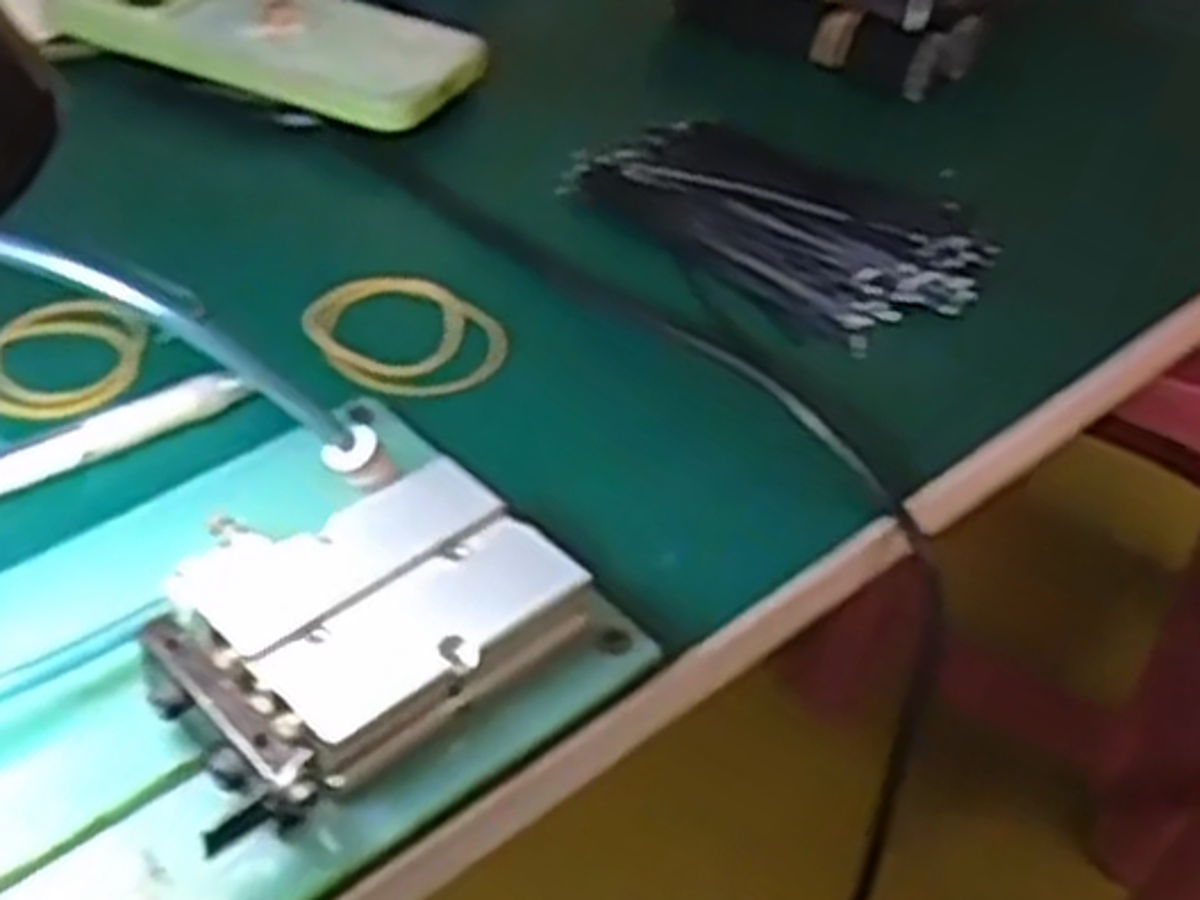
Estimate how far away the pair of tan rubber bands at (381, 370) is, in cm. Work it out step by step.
Endpoints: (304, 335), (508, 335)
True size ≈ 6.3 cm
Apparent size = 508 − 304 = 204 px
Focal length ≈ 1570 px
Depth = focal length × true size ÷ apparent size = 1570 × 6.3 ÷ 204 = 48.5 cm
